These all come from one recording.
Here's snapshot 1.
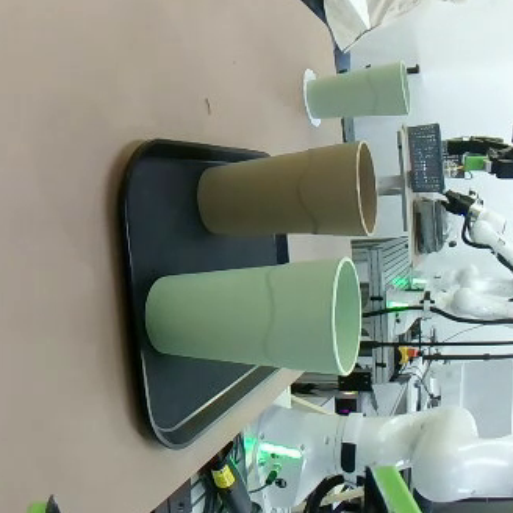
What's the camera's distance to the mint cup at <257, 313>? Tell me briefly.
Somewhere near 40.2 cm.
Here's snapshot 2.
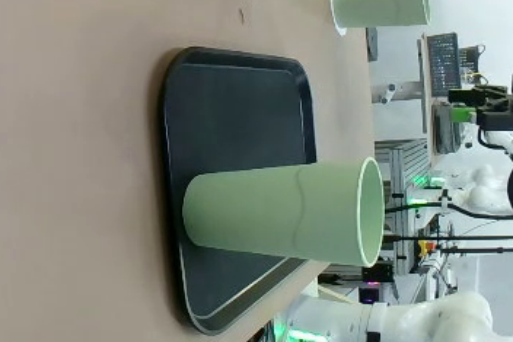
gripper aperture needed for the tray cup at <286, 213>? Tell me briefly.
7.2 cm
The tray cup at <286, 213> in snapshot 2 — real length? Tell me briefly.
About 17.4 cm, I think.
